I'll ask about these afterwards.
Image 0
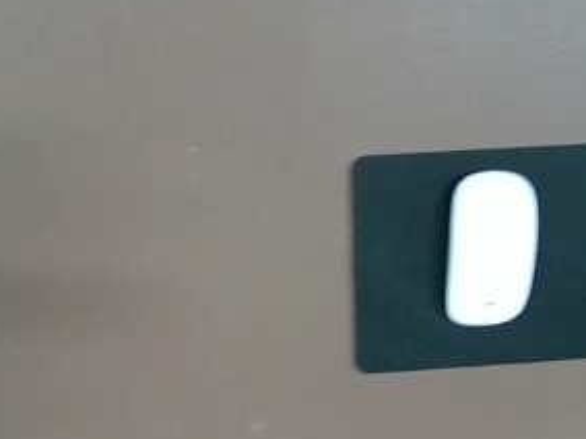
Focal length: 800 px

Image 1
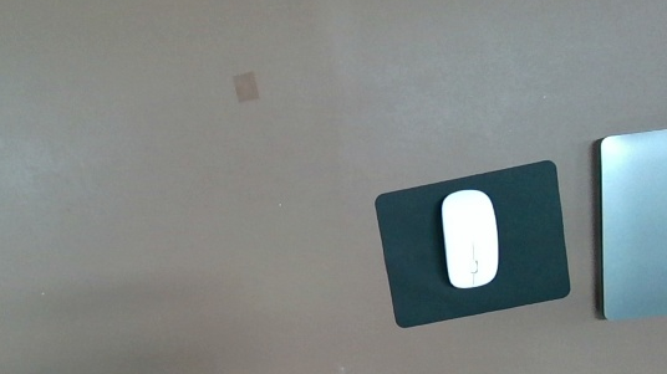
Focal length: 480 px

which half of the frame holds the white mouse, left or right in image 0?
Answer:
Right.
